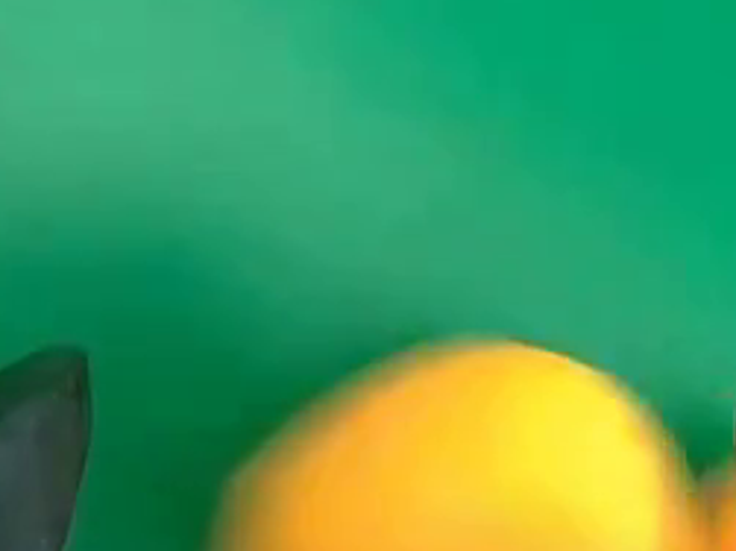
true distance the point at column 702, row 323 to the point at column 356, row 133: 8 centimeters.
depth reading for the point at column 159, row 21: 16 centimeters.
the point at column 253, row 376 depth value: 17 centimeters.
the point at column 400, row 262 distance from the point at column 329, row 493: 5 centimeters.
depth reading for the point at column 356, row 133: 17 centimeters.
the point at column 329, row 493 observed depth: 14 centimeters.
